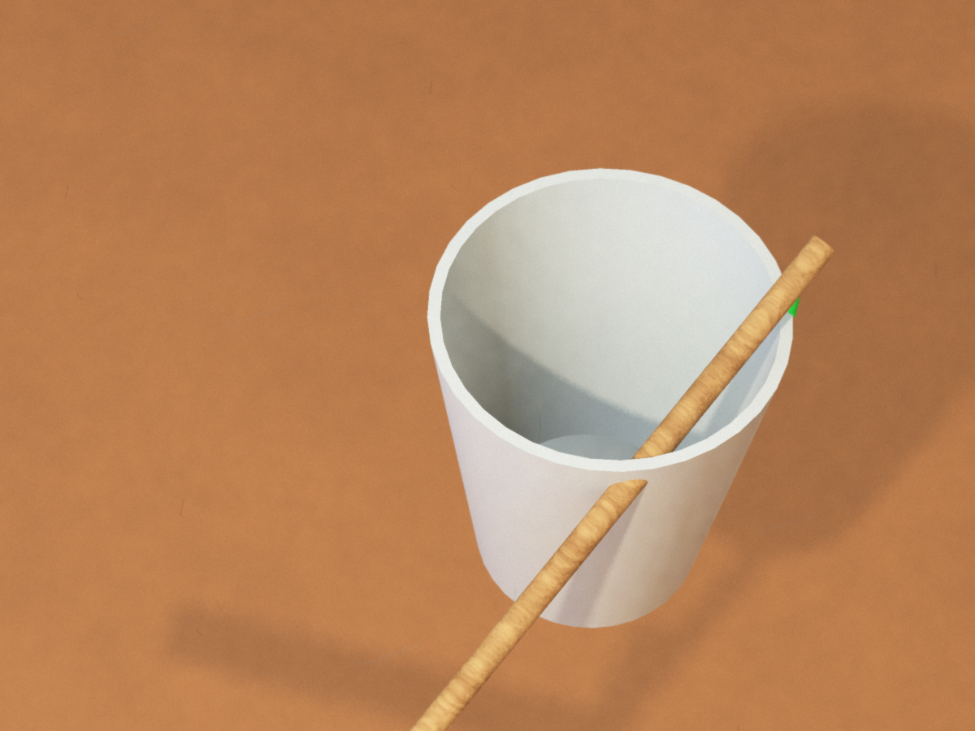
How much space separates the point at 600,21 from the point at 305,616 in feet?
1.13

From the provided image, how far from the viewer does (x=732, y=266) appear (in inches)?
24.30

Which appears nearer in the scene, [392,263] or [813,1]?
[392,263]

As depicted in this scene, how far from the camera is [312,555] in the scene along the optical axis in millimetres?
1035

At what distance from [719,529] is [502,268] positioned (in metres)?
0.44

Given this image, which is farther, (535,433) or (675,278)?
(535,433)

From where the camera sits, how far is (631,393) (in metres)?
0.68

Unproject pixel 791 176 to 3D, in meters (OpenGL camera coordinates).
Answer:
(0.139, 0.087, -1.147)

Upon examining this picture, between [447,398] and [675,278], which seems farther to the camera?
[675,278]

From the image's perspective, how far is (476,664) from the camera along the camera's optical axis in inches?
22.57

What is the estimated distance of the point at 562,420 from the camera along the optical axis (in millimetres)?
687

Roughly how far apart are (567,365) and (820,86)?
0.54 metres

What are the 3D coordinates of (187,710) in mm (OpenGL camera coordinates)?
(-119, -137, -996)

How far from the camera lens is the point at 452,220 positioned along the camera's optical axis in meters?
1.13

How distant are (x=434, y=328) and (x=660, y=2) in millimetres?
641

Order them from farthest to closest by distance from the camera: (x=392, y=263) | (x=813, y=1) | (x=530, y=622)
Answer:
(x=813, y=1) → (x=392, y=263) → (x=530, y=622)

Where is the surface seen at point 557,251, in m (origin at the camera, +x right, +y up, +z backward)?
(0.018, 0.029, -0.634)

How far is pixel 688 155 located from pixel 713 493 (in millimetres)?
559

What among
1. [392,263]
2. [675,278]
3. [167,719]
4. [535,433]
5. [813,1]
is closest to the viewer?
[675,278]

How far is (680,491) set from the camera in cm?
59.1

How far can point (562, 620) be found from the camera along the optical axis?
663 mm

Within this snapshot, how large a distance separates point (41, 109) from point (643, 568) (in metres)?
0.61

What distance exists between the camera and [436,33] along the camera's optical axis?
3.901ft
